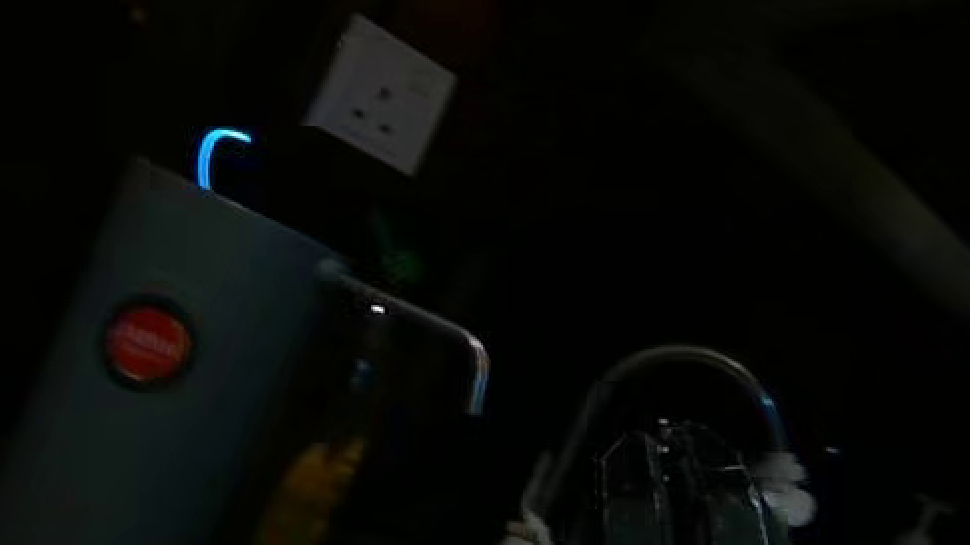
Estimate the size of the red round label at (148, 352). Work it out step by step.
Actual span ≈ 3.8 cm
Edges: (148, 306), (148, 382)
Apparent span = 382 - 306 = 76 px
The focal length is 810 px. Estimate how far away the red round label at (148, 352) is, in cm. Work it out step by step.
Depth = focal length × actual span / apparent span = 810 × 3.8 / 76 = 40.5 cm
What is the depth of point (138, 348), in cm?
40.6
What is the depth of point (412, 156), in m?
0.592
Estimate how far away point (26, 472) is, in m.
0.401
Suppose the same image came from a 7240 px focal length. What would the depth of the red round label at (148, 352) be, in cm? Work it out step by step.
Depth = focal length × actual span / apparent span = 7240 × 3.8 / 76 = 362.0 cm
